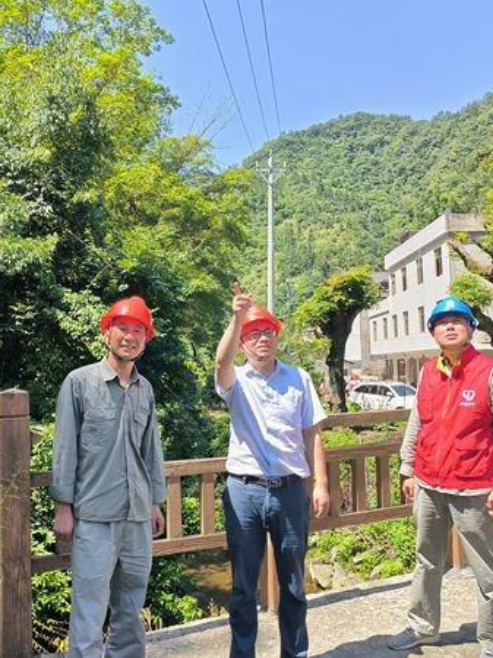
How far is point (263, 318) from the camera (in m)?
3.38
